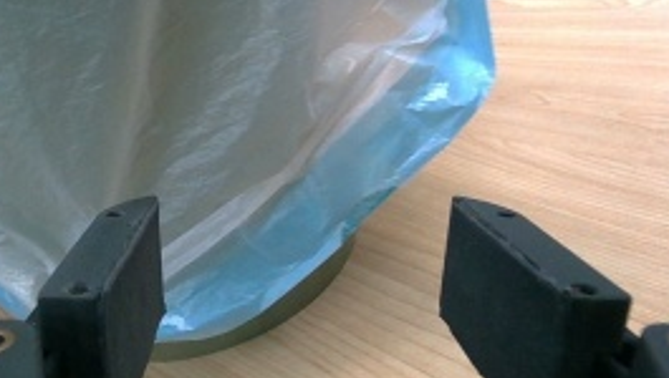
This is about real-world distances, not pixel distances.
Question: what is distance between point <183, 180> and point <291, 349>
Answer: 86 millimeters

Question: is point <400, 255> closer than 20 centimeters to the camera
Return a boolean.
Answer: False

